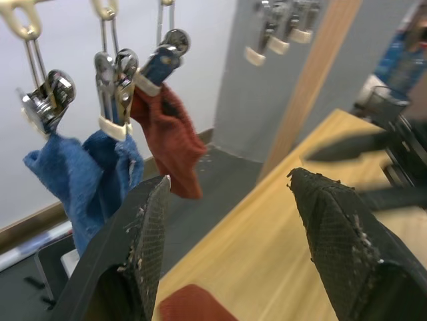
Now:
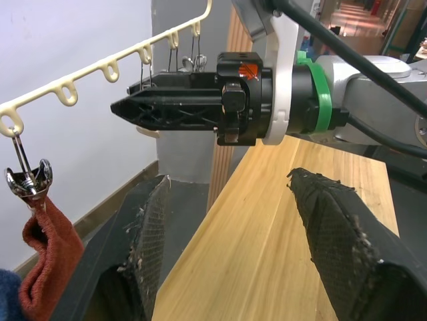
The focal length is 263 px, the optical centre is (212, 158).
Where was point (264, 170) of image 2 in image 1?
hidden
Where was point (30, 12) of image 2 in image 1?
out of view
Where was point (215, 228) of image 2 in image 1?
[278, 188]
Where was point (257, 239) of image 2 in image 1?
hidden
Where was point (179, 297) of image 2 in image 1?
[235, 238]
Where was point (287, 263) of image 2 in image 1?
hidden
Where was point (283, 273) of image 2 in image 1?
hidden
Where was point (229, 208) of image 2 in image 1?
hidden
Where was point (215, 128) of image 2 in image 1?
moved
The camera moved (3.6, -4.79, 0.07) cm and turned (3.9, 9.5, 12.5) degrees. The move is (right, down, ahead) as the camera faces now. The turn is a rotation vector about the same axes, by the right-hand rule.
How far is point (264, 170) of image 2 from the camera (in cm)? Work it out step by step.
Same point in image 1: hidden, so can't triangulate
Estimated depth ≈ 50.9 cm
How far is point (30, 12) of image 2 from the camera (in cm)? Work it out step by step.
Same point in image 1: out of view, so can't triangulate
Estimated depth ≈ 61.8 cm
